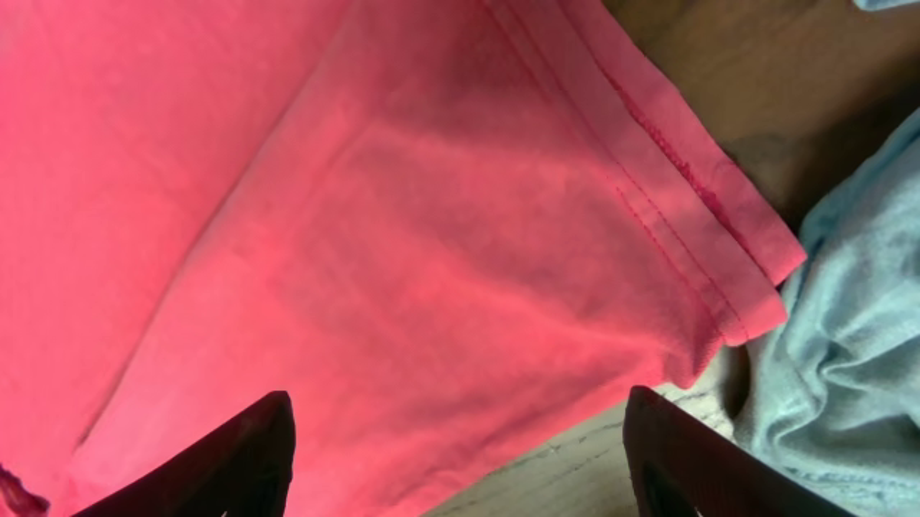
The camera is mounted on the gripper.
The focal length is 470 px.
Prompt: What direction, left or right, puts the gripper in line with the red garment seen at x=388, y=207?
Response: Left.

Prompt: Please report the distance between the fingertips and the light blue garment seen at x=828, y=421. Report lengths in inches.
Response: 5.3 in.

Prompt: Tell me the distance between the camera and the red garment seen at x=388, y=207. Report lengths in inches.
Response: 7.1 in.

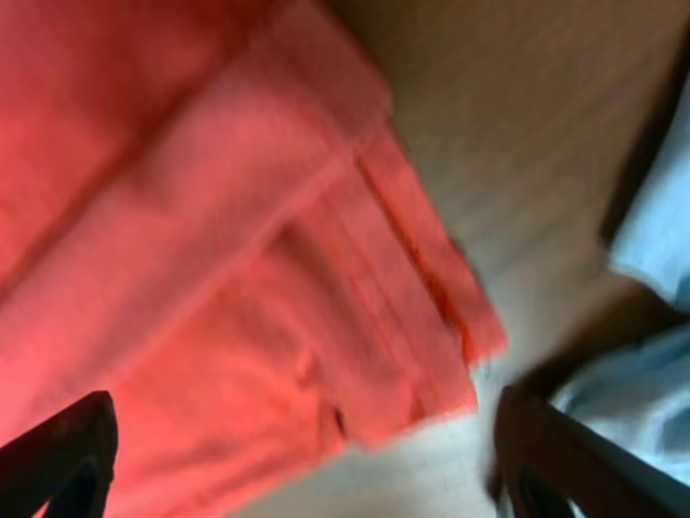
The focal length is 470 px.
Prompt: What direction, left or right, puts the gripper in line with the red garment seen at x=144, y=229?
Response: Left.

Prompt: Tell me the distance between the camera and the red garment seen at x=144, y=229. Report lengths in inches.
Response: 5.7 in.

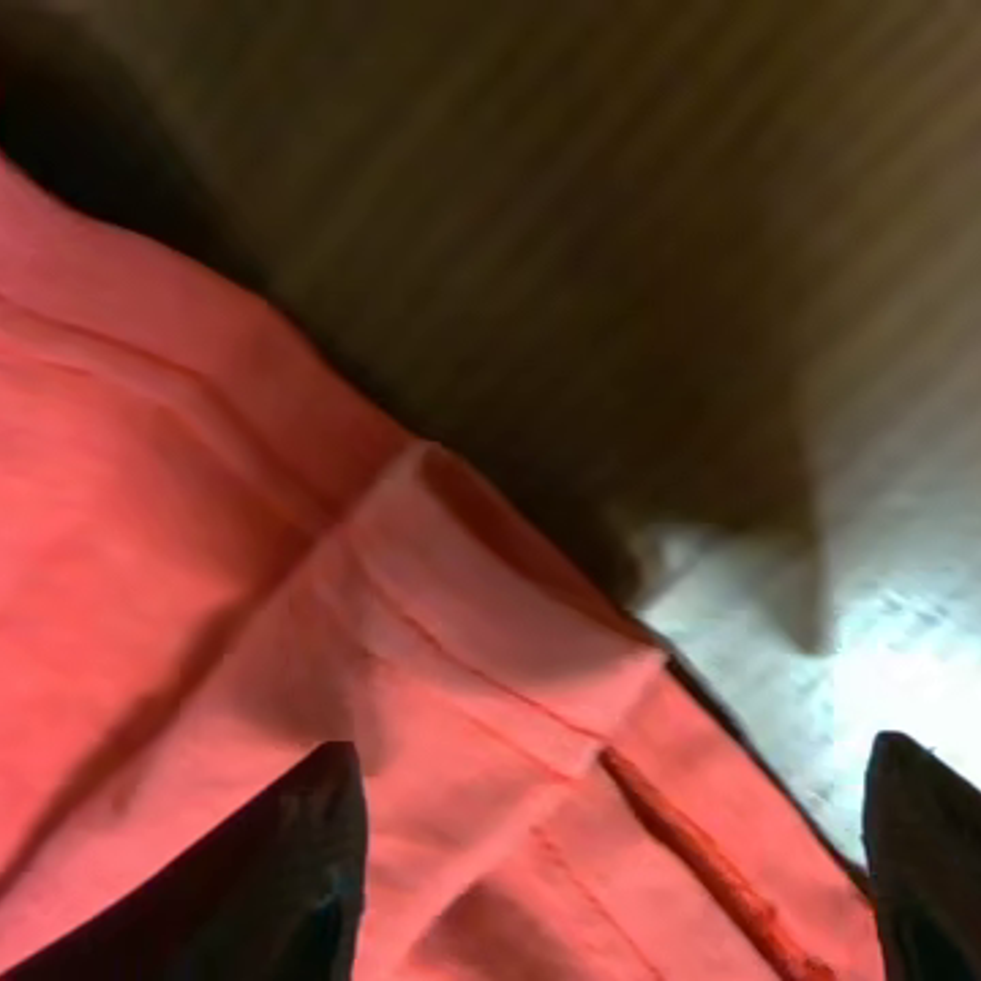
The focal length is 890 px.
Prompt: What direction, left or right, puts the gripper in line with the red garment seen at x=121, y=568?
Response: Left.

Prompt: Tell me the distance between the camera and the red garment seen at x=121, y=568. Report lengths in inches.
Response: 4.2 in.

